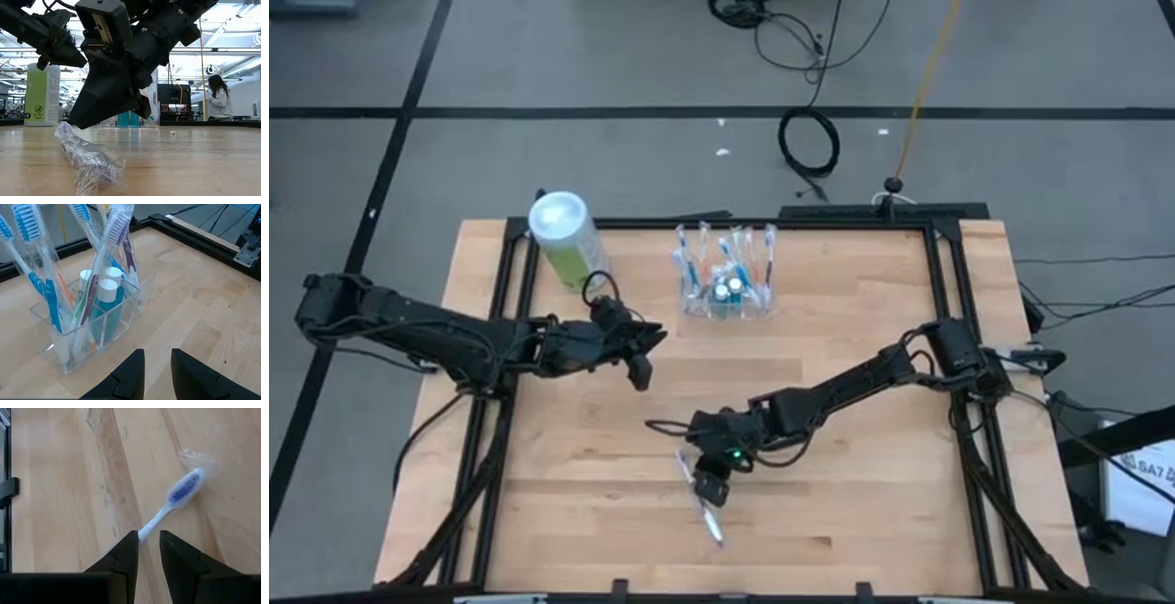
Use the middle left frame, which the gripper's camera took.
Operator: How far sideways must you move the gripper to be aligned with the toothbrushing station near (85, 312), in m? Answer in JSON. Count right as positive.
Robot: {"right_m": -0.068}
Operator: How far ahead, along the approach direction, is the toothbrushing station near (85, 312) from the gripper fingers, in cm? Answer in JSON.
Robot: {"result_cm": 12.0}
